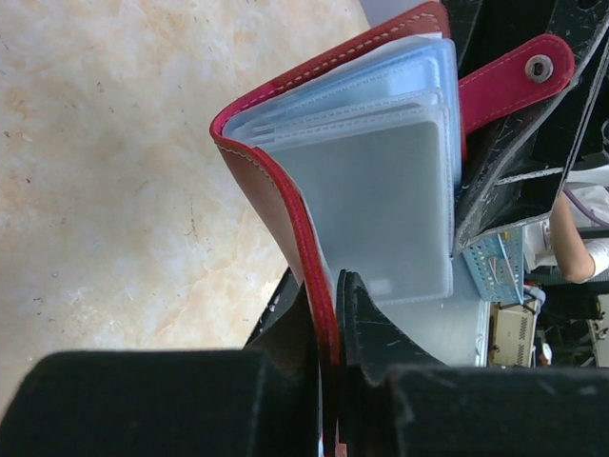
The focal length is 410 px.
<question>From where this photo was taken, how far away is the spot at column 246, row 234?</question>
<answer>about 33.9 centimetres</answer>
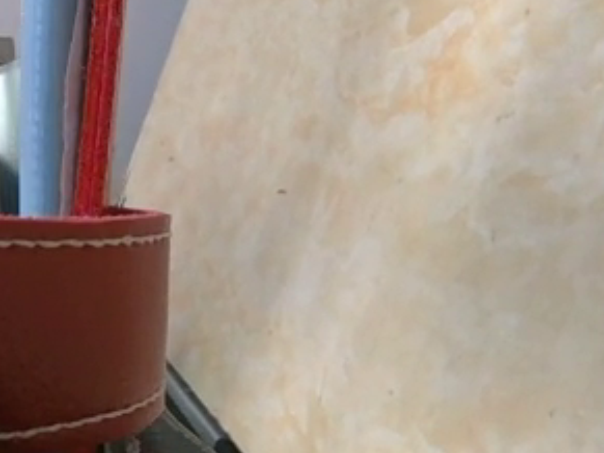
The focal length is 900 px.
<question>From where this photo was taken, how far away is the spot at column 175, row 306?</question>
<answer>about 60.0 centimetres</answer>
